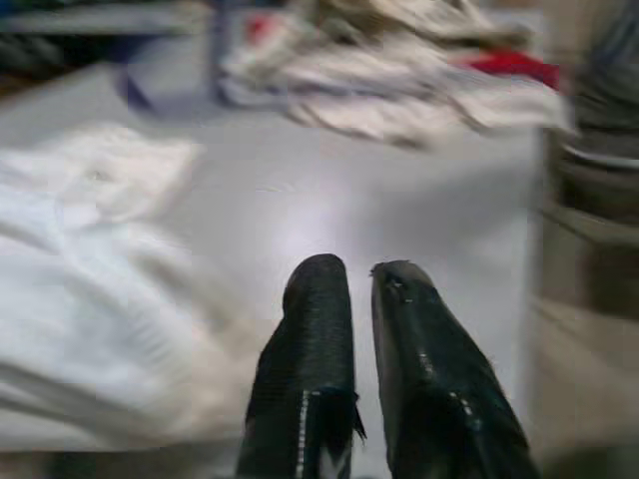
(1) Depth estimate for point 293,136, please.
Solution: Estimated at 38.5 cm.
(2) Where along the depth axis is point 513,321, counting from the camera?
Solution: About 21.9 cm from the camera.
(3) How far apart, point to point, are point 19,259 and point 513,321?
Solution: I'd say 22.5 cm.
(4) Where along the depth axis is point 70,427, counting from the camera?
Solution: 14.0 cm or so.
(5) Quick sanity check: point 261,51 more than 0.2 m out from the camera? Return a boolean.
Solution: true
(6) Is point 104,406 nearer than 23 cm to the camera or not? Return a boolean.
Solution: true
